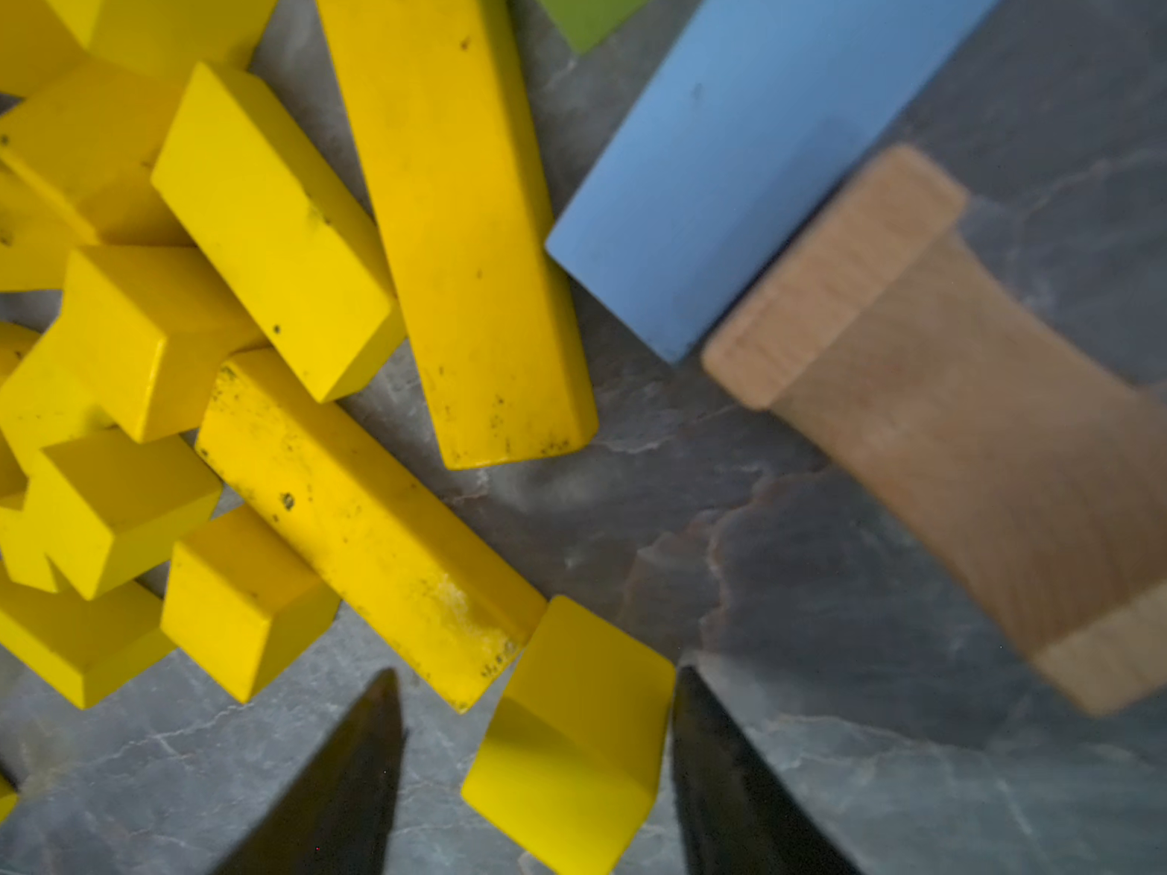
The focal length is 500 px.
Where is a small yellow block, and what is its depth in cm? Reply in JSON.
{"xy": [555, 758], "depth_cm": 8.8}
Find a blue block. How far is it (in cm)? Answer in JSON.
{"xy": [794, 65], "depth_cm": 6.5}
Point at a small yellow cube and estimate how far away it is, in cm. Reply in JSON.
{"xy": [153, 320], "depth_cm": 10.1}
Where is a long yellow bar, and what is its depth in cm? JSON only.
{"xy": [421, 41], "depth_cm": 8.1}
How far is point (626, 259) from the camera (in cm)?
7.8
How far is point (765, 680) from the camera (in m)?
0.102
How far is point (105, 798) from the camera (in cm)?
23.8
